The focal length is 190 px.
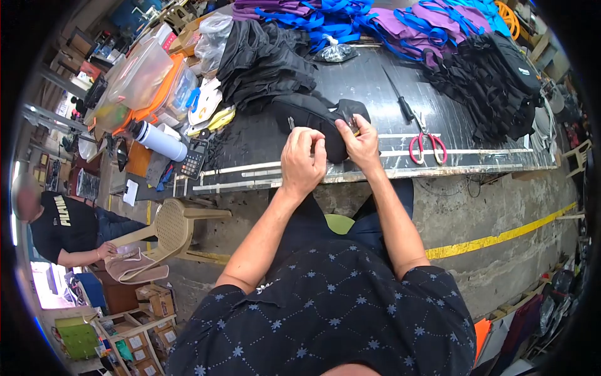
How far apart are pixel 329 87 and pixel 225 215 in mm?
1201

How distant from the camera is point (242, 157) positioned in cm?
60.2

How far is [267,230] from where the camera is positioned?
0.387m

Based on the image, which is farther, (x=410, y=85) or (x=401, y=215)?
(x=410, y=85)

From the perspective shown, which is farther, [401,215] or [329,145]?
[329,145]

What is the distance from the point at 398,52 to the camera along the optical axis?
1.789 ft

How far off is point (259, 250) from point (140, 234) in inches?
51.63

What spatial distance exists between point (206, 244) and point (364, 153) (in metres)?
1.511

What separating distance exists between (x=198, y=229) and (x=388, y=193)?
161.5 cm

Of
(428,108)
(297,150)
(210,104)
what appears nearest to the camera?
(297,150)

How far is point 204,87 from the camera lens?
2.241 ft

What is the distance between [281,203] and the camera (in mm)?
391

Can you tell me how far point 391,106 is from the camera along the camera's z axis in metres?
0.548

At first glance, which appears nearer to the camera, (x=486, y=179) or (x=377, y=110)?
(x=377, y=110)

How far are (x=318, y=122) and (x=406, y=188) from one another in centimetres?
40.8

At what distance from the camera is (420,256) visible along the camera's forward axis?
0.356 m

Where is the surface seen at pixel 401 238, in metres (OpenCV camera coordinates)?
(0.212, 0.100, 0.380)

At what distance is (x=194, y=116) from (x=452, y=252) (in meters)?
1.746

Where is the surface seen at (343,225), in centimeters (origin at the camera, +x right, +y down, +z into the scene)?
(13.5, 11.6, 66.4)

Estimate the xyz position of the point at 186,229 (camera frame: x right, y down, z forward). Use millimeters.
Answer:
(-719, 220, 990)

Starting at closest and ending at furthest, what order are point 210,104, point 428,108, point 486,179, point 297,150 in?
point 297,150 → point 428,108 → point 210,104 → point 486,179

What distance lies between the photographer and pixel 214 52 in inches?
23.23

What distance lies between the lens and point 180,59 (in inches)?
21.53
